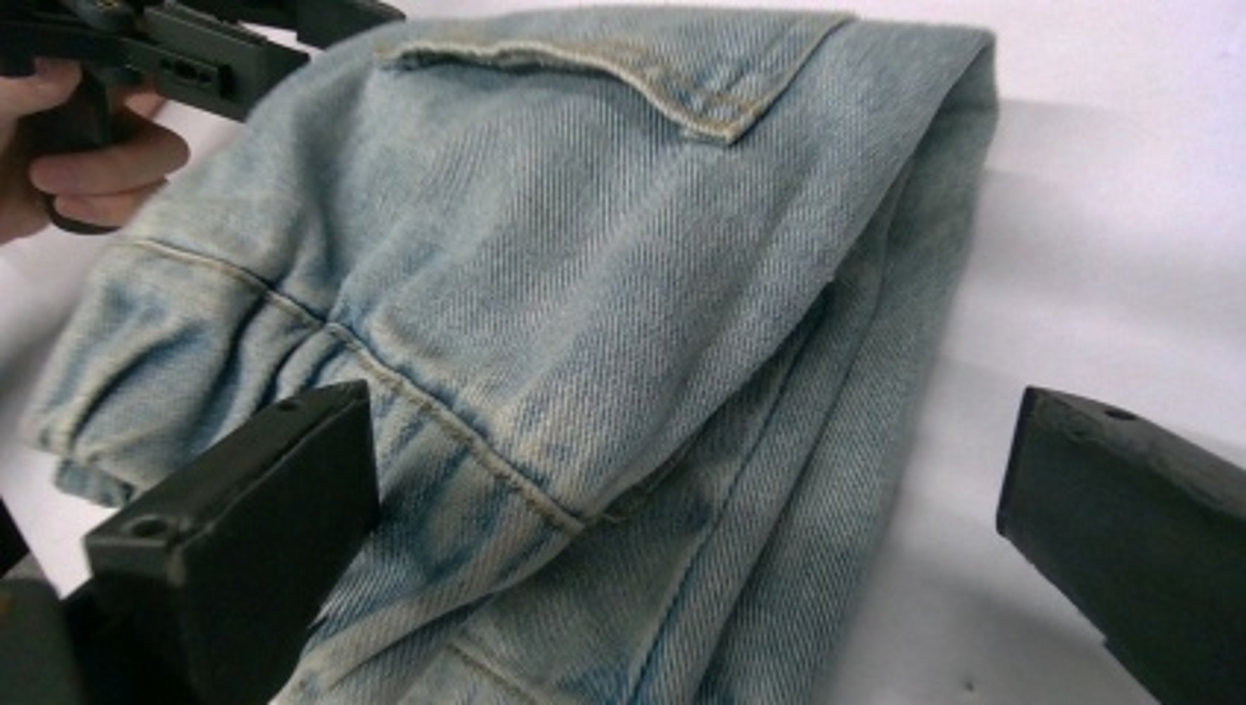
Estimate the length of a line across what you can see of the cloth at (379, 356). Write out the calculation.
True size: about 17.1 cm
Edges: (51, 356), (933, 356)
Apparent size = 933 - 51 = 882 px
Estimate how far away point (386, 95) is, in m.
0.14
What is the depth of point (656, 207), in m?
0.11
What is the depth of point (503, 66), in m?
0.13
